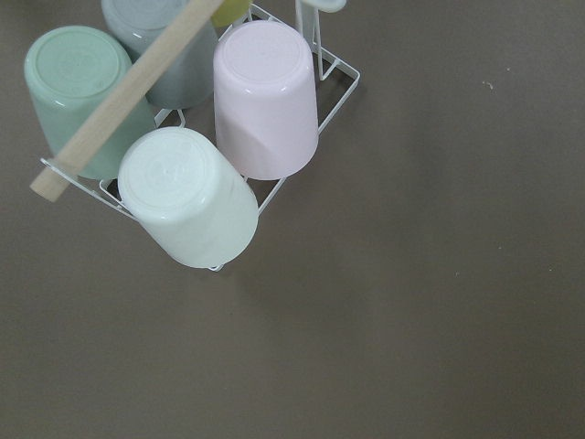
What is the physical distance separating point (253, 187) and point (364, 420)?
22.0 cm

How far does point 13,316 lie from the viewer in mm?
362

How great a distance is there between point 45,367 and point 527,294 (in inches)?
16.49

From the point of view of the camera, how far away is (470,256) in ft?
1.245

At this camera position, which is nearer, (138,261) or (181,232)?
(181,232)

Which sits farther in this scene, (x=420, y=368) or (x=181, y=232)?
(x=420, y=368)

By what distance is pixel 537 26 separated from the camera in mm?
423

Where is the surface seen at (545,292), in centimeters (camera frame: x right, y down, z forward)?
(22.3, 6.2, 37.5)

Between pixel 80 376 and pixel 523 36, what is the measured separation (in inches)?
20.35

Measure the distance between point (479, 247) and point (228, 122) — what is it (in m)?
0.255

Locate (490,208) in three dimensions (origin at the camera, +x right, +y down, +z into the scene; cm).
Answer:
(18.0, -1.3, 38.8)

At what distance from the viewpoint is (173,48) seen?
0.226 meters

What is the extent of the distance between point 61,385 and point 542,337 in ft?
1.347

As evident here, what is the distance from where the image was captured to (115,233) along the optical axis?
37.6 cm

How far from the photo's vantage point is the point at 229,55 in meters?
0.235

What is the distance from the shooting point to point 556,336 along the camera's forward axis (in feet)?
1.208

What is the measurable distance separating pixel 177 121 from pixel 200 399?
9.71 inches

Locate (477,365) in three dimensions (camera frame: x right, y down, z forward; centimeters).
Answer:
(15.8, 12.2, 36.2)

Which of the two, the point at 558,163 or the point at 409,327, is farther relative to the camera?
the point at 558,163

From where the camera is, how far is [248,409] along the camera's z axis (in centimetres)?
35.2

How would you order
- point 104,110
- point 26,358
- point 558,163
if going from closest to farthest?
1. point 104,110
2. point 26,358
3. point 558,163

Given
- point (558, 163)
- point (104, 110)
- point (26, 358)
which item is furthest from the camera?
point (558, 163)

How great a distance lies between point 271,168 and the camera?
0.287 m
